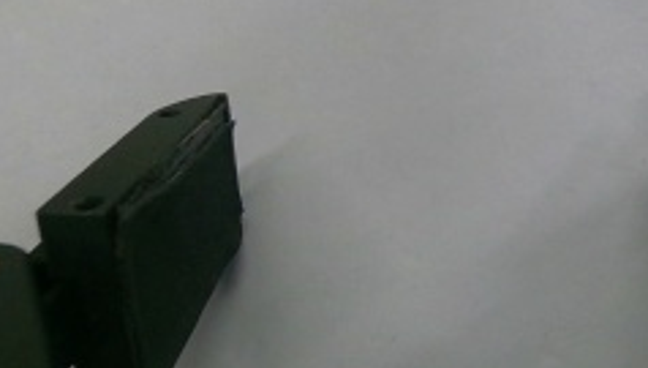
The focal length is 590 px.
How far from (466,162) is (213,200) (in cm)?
4.5

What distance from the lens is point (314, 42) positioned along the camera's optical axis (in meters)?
0.119

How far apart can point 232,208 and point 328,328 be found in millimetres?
25

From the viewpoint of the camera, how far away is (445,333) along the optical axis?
0.311 ft

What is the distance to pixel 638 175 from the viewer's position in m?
0.099

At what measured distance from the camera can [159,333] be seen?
0.239ft

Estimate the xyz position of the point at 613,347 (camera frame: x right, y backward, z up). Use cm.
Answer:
(4.6, -9.0, -2.6)

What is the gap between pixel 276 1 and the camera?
0.124m

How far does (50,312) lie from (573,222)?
0.078 metres

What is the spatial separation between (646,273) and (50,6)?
12.8 cm

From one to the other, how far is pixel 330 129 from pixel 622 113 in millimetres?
55

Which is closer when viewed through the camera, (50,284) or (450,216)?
(50,284)

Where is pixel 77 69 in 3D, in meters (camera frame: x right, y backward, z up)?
(-0.048, -0.124, 0.023)

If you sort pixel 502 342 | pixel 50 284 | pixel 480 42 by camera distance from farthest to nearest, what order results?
pixel 480 42 → pixel 502 342 → pixel 50 284

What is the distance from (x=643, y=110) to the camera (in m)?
0.103

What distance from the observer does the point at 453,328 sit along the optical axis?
0.095 meters

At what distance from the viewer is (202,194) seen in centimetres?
8.3

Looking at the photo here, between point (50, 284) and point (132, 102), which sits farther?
point (132, 102)

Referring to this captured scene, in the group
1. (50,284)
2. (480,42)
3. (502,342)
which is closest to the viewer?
(50,284)

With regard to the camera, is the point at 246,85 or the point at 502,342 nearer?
the point at 502,342

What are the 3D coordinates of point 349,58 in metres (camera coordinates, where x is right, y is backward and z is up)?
(0.005, -0.116, 0.025)

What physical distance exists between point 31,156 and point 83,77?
0.70 inches

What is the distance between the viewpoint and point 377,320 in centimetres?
9.7
